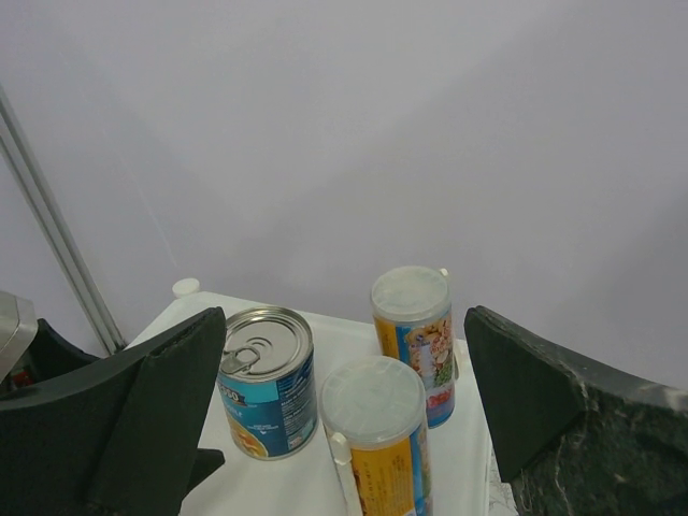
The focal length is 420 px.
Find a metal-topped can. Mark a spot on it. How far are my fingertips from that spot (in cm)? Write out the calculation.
Where the fingertips would meet: pixel (345, 315), depth ≈ 14.9 cm
Metal-topped can: pixel (266, 384), depth ≈ 31.7 cm
Ahead = object depth - fingertip depth = 31.7 - 14.9 = 16.8 cm
Right of the fingertips ≈ -6.1 cm
Down from the fingertips ≈ 7.3 cm
Distance = sqrt(ahead^2 + right^2 + down^2) = sqrt(16.8^2 + (-6.1)^2 + 7.3^2) = 19.3 cm
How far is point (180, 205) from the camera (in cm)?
67.0
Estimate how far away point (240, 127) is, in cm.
56.6
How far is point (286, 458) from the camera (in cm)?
37.3
